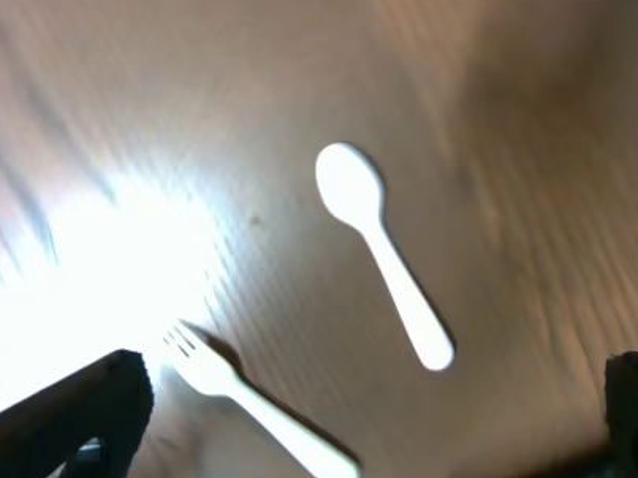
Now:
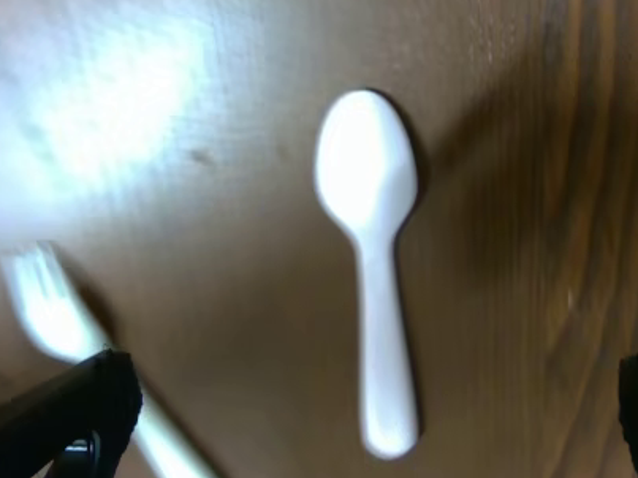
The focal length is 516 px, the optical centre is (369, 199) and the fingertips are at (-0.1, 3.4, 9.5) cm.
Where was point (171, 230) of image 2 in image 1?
[249, 275]
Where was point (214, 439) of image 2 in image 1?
[327, 423]
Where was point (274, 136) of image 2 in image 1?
[293, 191]
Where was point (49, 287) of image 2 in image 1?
[185, 349]
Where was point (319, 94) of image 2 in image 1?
[307, 158]
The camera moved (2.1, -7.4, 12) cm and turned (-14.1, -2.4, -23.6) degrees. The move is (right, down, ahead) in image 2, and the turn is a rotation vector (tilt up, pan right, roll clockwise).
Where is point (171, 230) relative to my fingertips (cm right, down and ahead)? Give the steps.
Same point in image 1: (249, 275)
Lens distortion: small
With the camera's turn undone = (249, 275) rotated by (14.1, 2.4, 23.6) degrees = (276, 101)
Disparity in y = 101 − 230 = -129 px
Pixels from centre = 101 − 199 = -98 px
Depth = (focal length × move down − pixels from centre × move ahead) ÷ disparity = (516 × (-7.4) − (-98) × 12) ÷ (-129) = (-3818.4 − (-1176)) ÷ (-129) = -2642.4 ÷ (-129) = 20.5 cm
Right of the camera = (x − centre x) × depth ÷ focal length = (171 − 369) × 20.5 ÷ 516 = -7.9 cm
Down from the camera = (y − centre y) × depth ÷ focal length = (230 − 199) × 20.5 ÷ 516 = 1.2 cm
From the fingertips = (right, down, depth) − fingertips = (-7.9, 1.2, 20.5) − (-0.1, 3.4, 9.5) = (-7.8, -2.2, 11.0) cm
Between the fingers? no
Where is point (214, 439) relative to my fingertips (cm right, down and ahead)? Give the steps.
Same point in image 1: (327, 423)
Lens distortion: small
With the camera's turn undone = (327, 423) rotated by (14.1, 2.4, 23.6) degrees = (295, 259)
Disparity in y = 259 − 439 = -180 px
Pixels from centre = 259 − 199 = 60 px
Depth = (focal length × move down − pixels from centre × move ahead) ÷ disparity = (516 × (-7.4) − 60 × 12) ÷ (-180) = (-3818.4 − 720) ÷ (-180) = -4538.4 ÷ (-180) = 25.2 cm
Right of the camera = (x − centre x) × depth ÷ focal length = (214 − 369) × 25.2 ÷ 516 = -7.6 cm
Down from the camera = (y − centre y) × depth ÷ focal length = (439 − 199) × 25.2 ÷ 516 = 11.7 cm
From the fingertips = (right, down, depth) − fingertips = (-7.6, 11.7, 25.2) − (-0.1, 3.4, 9.5) = (-7.5, 8.3, 15.7) cm
Between the fingers? no
